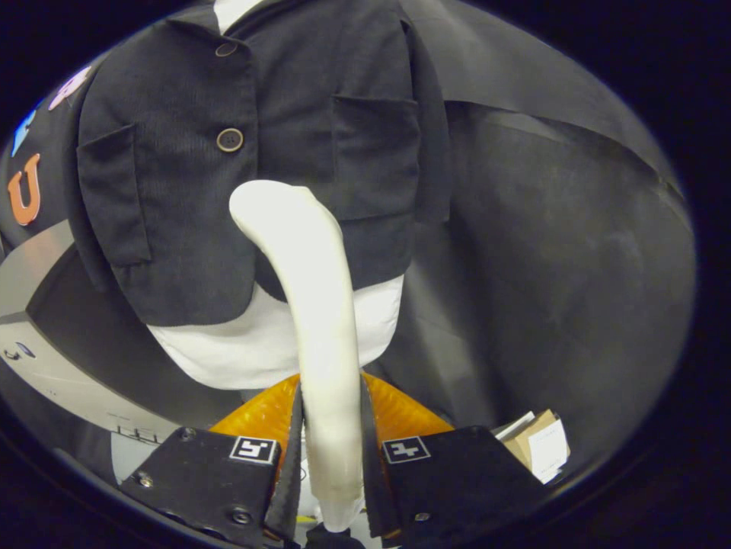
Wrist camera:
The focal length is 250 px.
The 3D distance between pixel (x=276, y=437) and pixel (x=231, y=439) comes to 1.9 centimetres.
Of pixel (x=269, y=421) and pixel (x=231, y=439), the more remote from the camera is pixel (x=269, y=421).
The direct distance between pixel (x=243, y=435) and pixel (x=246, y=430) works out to 0.4 centimetres.
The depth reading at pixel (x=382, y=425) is 8.2 centimetres.
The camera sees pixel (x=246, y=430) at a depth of 6.8 centimetres.
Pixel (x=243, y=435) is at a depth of 6.4 centimetres.
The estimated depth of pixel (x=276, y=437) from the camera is 6.7 centimetres.
